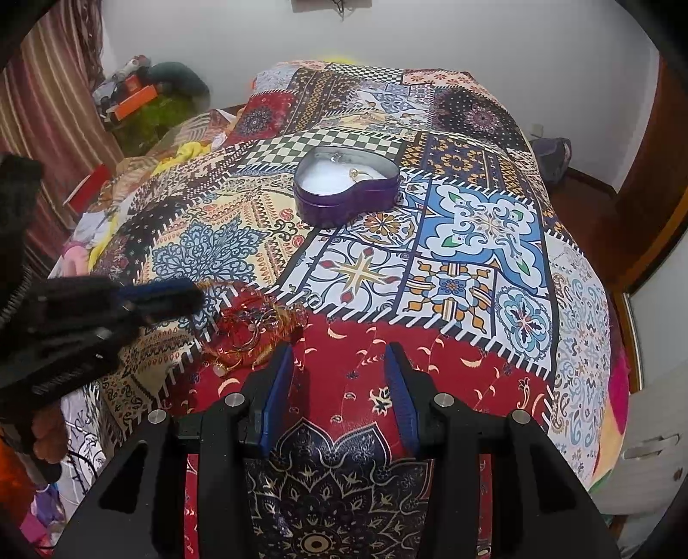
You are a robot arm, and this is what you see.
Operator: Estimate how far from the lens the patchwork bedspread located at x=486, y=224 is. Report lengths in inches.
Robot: 8.6
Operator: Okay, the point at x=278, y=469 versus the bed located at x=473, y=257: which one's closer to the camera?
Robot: point at x=278, y=469
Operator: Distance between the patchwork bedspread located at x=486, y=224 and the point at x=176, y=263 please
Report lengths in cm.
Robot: 30.1
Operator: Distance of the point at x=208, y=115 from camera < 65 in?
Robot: Yes
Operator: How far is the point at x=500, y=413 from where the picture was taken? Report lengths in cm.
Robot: 11.2
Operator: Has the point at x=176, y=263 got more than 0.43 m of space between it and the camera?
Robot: No
